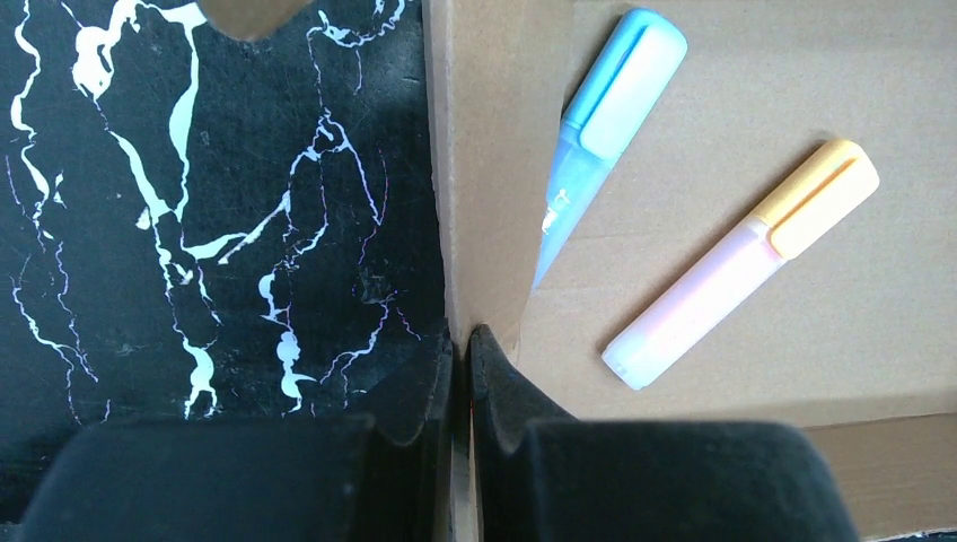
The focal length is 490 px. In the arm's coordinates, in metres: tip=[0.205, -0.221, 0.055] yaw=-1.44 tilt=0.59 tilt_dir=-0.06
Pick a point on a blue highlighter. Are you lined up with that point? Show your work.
Blue highlighter: at (632, 70)
Going straight down, the gripper lands at: (451, 292)
Error right in the image: about 0.057 m
Error up in the image: about 0.077 m
Image right, in the arm's axes = (cos(yaw), sin(yaw)) = (cos(-1.44), sin(-1.44)) = (0.130, -0.991)
Image up, in the arm's axes = (-sin(yaw), cos(yaw)) = (0.991, 0.130)
Move = error right * image right + error up * image up = 0.057 * (0.130, -0.991) + 0.077 * (0.991, 0.130) = (0.084, -0.046) m
Goal = tip + move = (0.205, -0.221) + (0.084, -0.046) = (0.289, -0.267) m
Length of the move = sqrt(0.084^2 + (-0.046)^2) = 0.096 m
Lined up (within 0.02 m)? 0.096 >= 0.02, so no
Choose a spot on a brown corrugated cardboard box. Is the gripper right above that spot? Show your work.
Brown corrugated cardboard box: at (828, 358)
Going straight down, the gripper lands at: (451, 292)
Error right in the image: about 0.166 m
Error up in the image: about -0.037 m
Image right, in the arm's axes = (cos(yaw), sin(yaw)) = (cos(-1.44), sin(-1.44)) = (0.130, -0.991)
Image up, in the arm's axes = (-sin(yaw), cos(yaw)) = (0.991, 0.130)
Move = error right * image right + error up * image up = 0.166 * (0.130, -0.991) + (-0.037) * (0.991, 0.130) = (-0.015, -0.169) m
Goal = tip + move = (0.205, -0.221) + (-0.015, -0.169) = (0.190, -0.390) m
Length of the move = sqrt((-0.015)^2 + (-0.169)^2) = 0.170 m
Lined up (within 0.02 m)? 0.170 >= 0.02, so no
